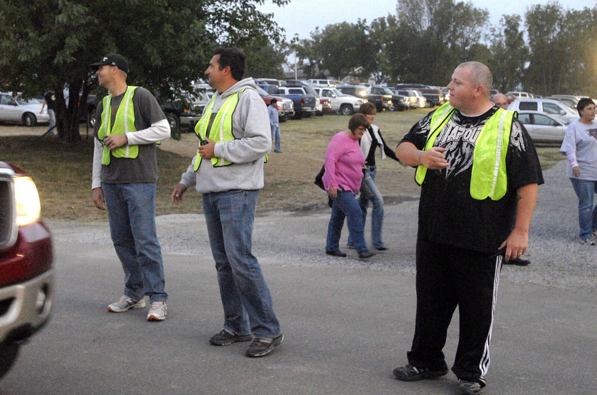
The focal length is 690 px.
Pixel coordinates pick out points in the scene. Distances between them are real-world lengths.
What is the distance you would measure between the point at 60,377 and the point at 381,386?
6.09 ft

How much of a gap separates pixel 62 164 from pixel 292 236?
31.0 feet

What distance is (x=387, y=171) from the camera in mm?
18453

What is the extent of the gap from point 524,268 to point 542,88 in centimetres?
7749

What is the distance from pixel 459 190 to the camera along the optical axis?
360cm

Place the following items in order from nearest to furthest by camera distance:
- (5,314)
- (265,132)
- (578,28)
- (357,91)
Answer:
1. (5,314)
2. (265,132)
3. (357,91)
4. (578,28)

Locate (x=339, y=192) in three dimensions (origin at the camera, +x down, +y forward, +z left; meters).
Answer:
(-0.05, 7.73, -0.47)

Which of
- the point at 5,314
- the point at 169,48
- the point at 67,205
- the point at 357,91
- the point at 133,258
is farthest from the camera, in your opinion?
the point at 357,91

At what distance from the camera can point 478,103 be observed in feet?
11.9

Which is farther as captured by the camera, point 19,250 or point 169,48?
point 169,48

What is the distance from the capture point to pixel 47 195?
13227 mm

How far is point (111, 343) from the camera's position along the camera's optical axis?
15.1 feet

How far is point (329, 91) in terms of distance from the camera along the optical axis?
42.5 metres

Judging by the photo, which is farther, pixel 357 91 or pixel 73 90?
pixel 357 91

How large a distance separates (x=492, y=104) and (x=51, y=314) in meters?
2.57

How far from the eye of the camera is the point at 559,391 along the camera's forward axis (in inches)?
151

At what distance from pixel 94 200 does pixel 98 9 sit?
34.4 feet

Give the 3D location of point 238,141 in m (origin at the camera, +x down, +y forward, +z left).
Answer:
(-0.34, 4.23, 0.37)

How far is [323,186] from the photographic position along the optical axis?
8070 millimetres

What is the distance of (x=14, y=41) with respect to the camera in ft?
46.9

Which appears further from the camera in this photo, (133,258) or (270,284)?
(270,284)

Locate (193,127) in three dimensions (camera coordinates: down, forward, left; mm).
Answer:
(-2893, 28328, 4311)

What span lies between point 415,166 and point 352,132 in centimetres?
399
